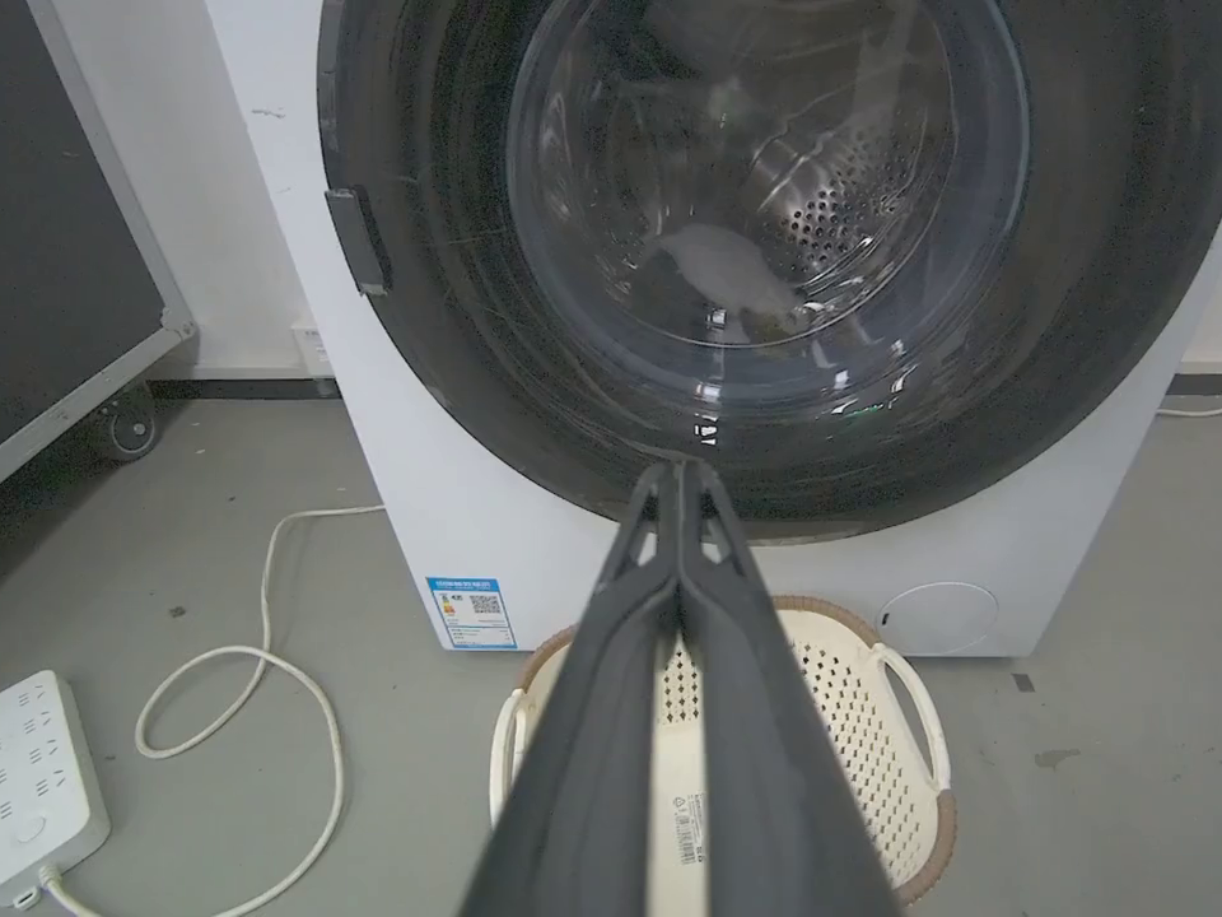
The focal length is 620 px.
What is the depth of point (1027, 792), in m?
0.56
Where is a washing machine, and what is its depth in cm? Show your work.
Position in the image: (801, 240)
Edge pixels: (318, 327), (1192, 327)
Size in the image = 1192 - 318 = 874 px
Actual size ~ 60.8 cm
Depth = focal length * actual size / size in the image = 620 * 60.8 / 874 = 43.1 cm
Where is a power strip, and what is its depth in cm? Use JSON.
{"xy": [32, 800], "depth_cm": 53.7}
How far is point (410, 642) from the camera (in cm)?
70.6
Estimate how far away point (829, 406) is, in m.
0.45
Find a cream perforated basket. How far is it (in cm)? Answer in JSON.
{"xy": [847, 664], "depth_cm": 54.1}
